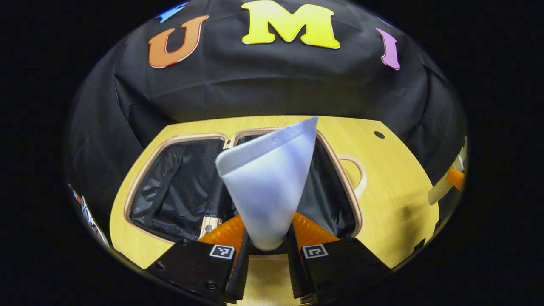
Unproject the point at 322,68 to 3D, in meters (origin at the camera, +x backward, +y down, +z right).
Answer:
(-0.365, -0.350, 0.184)

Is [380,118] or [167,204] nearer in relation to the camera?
[167,204]

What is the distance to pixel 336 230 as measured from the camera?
0.170m

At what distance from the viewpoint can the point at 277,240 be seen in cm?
9.9

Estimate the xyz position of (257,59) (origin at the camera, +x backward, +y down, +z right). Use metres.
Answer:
(-0.346, -0.364, -0.046)

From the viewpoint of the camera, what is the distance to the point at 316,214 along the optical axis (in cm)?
20.8

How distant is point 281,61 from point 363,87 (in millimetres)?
356

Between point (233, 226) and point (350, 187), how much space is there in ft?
0.608

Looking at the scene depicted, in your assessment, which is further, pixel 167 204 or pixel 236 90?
pixel 236 90

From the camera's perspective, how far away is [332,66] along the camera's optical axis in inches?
13.86

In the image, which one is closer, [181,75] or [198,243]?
[198,243]

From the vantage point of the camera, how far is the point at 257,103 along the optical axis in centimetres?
48.0

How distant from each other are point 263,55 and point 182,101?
0.378m

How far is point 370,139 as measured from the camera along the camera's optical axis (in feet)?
1.360

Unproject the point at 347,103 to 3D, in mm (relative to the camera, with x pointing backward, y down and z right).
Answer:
(-471, -248, 320)

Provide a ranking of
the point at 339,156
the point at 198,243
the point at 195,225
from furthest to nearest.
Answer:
1. the point at 339,156
2. the point at 195,225
3. the point at 198,243

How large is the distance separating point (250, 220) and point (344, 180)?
184 mm

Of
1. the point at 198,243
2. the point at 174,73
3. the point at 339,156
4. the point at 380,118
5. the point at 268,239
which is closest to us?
the point at 198,243

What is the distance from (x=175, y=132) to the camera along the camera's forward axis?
1.566ft

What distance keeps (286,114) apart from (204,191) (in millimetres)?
438

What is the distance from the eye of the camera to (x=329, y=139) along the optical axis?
412 millimetres

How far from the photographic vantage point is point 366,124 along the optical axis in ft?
1.631

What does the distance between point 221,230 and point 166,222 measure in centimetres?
18.4
